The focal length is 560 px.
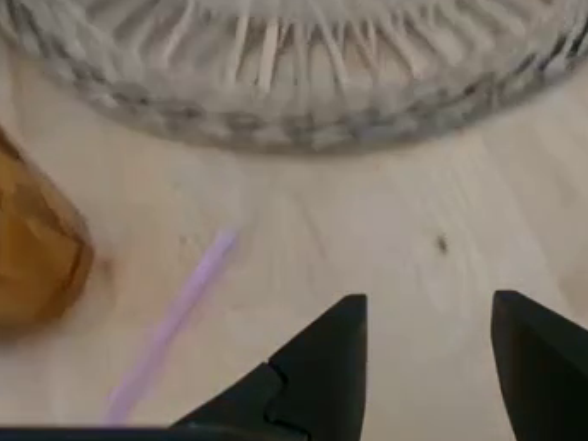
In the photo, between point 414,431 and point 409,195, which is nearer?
point 414,431

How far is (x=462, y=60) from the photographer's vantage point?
23.9cm

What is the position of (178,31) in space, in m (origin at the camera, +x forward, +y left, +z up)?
(0.268, 0.053, 0.088)

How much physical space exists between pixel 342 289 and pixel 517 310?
12.1 cm

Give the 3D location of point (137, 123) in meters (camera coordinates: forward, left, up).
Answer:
(0.253, 0.067, 0.042)

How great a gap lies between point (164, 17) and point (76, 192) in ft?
0.308

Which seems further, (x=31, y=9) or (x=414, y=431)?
(x=31, y=9)

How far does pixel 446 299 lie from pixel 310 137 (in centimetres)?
8.8

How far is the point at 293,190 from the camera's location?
0.752ft

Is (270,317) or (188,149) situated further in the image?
(188,149)

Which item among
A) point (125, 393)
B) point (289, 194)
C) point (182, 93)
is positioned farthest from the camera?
point (182, 93)

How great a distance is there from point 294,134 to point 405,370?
0.349 ft

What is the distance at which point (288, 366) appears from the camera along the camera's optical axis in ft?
0.237

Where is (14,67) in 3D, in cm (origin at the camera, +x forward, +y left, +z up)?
(27.8, 12.9, 7.2)

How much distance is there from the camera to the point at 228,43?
0.857 ft

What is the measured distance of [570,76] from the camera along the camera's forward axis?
0.231 meters

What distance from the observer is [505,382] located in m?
0.093

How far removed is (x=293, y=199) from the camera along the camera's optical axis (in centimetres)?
22.7

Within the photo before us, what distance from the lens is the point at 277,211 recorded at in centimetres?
22.6

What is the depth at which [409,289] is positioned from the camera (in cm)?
20.4

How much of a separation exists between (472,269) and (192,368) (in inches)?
4.31

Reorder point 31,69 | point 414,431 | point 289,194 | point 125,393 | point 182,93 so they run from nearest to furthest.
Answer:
1. point 414,431
2. point 125,393
3. point 289,194
4. point 182,93
5. point 31,69

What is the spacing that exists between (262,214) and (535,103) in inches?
5.02
